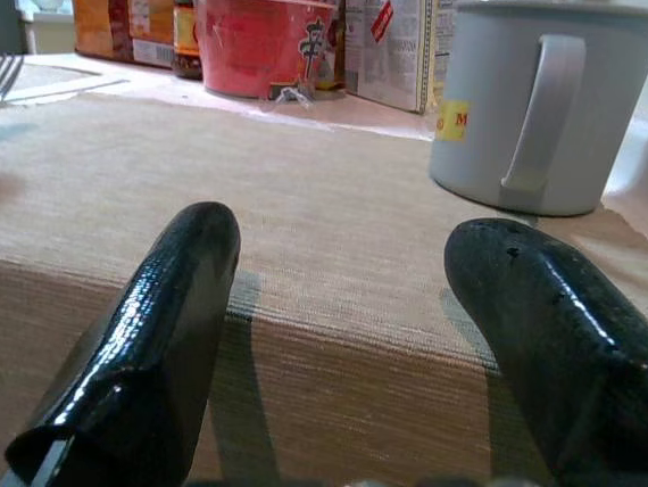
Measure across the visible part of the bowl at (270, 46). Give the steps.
True span ≈ 11.3 cm
Edges: (196, 38), (322, 53)
Span in the image = √((322 - 196)² + (53 - 38)²) = 127 px
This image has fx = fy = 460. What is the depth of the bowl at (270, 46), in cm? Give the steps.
Depth = focal length × true span / span in the image = 460 × 11.3 / 127 = 40.9 cm
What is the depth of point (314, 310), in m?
0.108
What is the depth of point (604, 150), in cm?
18.1
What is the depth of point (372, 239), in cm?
15.0
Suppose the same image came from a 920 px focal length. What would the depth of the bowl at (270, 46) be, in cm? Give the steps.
Depth = focal length × true span / span in the image = 920 × 11.3 / 127 = 81.9 cm
